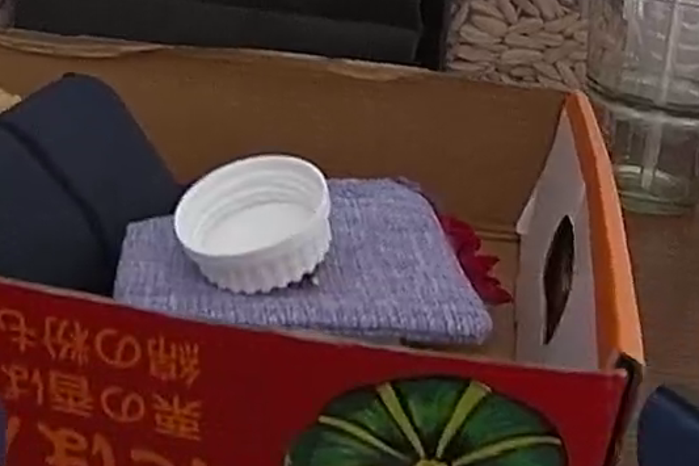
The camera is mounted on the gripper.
Question: If the navy pouch were packed so it is in the same image column as the white cap seen at (255,222), would that mean pushing it left?
Answer: no

Question: If a robot told to pick up whichever of the navy pouch or the white cap seen at (255,222) is on the right grabbed the wrong one, which did it grab?
Answer: the navy pouch

